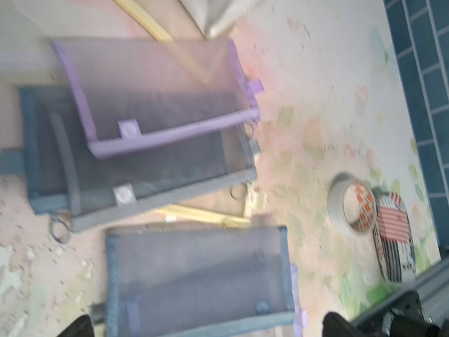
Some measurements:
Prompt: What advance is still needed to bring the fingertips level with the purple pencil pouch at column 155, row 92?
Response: 25.7 cm

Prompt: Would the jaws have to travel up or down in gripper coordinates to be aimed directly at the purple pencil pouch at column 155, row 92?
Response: Up

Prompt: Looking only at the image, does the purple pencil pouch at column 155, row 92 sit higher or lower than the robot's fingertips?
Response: Higher

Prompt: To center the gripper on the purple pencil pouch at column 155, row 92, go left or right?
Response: Left

